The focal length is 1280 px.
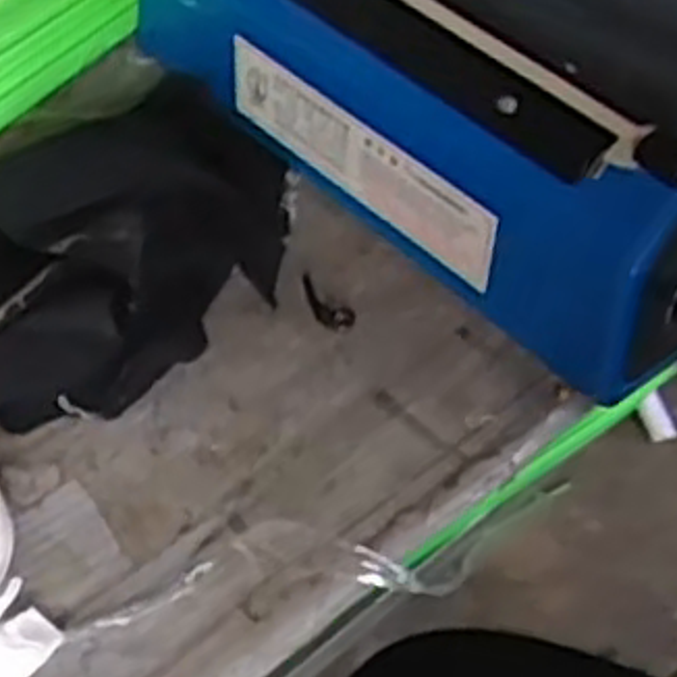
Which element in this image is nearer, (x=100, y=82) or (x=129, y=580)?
(x=129, y=580)

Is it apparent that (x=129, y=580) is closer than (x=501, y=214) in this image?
Yes

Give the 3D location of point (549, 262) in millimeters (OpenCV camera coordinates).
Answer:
(76, -27, 465)

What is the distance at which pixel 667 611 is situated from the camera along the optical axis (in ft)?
3.99

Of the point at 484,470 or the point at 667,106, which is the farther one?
the point at 667,106

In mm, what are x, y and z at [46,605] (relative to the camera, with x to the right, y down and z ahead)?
(-96, 87, 412)

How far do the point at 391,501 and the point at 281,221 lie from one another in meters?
0.14

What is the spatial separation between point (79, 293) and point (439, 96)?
15.4cm

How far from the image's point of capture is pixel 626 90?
54.7 centimetres

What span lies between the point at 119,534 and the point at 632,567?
2.935 feet

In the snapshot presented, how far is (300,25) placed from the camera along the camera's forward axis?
1.691 ft

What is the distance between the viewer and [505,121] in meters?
0.46

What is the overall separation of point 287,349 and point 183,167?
80mm

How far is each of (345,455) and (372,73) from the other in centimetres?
14.9

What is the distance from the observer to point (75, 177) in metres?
0.49

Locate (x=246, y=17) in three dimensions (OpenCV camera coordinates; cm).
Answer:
(-3.9, -13.4, 54.0)

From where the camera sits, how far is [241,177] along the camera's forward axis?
518 millimetres

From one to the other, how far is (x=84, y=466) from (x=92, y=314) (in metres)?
0.06

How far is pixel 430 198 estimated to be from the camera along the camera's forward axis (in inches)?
19.36

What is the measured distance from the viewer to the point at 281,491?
0.44m

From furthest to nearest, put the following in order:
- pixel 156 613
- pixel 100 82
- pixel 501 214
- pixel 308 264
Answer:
pixel 100 82, pixel 308 264, pixel 501 214, pixel 156 613

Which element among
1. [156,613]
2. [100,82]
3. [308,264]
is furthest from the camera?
[100,82]

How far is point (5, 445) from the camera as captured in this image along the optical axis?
45.7cm
